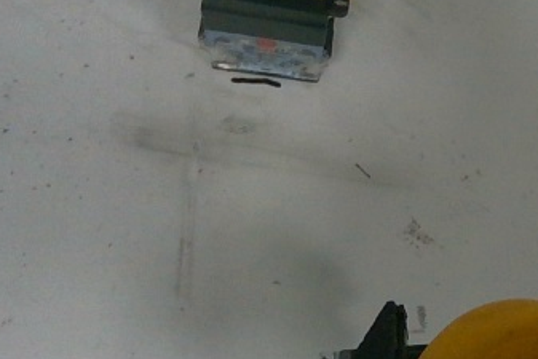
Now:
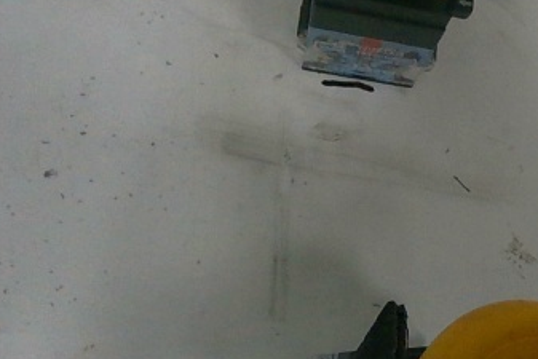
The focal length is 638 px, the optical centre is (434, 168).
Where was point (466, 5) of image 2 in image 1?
[342, 5]
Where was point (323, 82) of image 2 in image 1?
[232, 79]
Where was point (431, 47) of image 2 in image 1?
[322, 44]
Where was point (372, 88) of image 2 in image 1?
[279, 84]
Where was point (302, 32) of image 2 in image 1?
[202, 34]
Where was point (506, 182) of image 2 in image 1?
[407, 169]
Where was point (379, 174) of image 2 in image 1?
[282, 163]
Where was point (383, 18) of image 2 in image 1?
[267, 19]
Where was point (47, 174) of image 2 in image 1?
out of view
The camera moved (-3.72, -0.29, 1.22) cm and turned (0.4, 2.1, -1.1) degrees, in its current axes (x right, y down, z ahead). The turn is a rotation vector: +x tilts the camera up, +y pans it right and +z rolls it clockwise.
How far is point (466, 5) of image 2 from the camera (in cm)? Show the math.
Same point in image 1: (342, 5)
Lens distortion: small
With the camera's turn undone = (342, 5) rotated by (-0.4, -2.1, 1.1) degrees = (321, 7)
Disparity in x = 321 - 466 = -145 px
Pixels from centre = 321 - 434 = -113 px
Depth = (focal length * move right - pixels from centre * move ahead) / disparity = (638 * (-3.72) - (-113) * 1.22) / (-145) = (-2373.36 - (-137.86)) / (-145) = -2235.5 / (-145) = 15.4 cm
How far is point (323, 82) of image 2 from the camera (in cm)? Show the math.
Same point in image 1: (232, 79)
Lens distortion: small
With the camera's turn undone = (232, 79) rotated by (-0.4, -2.1, 1.1) degrees = (208, 78)
Disparity in x = 208 - 323 = -115 px
Pixels from centre = 208 - 434 = -226 px
Depth = (focal length * move right - pixels from centre * move ahead) / disparity = (638 * (-3.72) - (-226) * 1.22) / (-115) = (-2373.36 - (-275.72)) / (-115) = -2097.64 / (-115) = 18.2 cm
